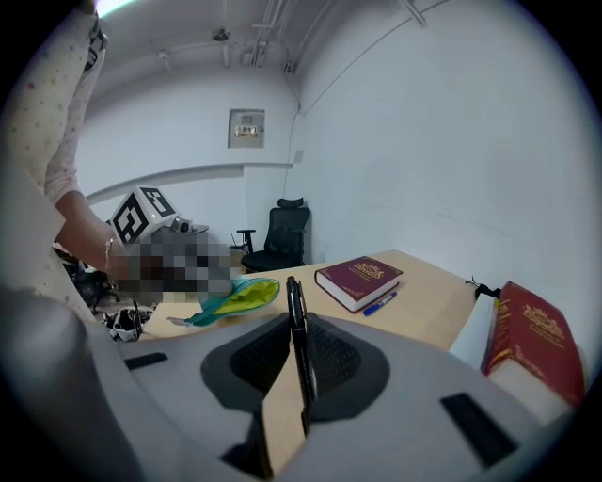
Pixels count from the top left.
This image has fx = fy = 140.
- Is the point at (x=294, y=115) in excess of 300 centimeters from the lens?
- nope
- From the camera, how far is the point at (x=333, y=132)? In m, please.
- 1.001 meters
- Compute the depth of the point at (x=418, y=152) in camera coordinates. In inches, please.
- 18.6 inches
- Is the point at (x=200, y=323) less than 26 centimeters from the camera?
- yep
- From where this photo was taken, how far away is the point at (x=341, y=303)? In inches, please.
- 12.7 inches
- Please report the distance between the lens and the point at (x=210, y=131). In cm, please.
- 127.3 centimeters
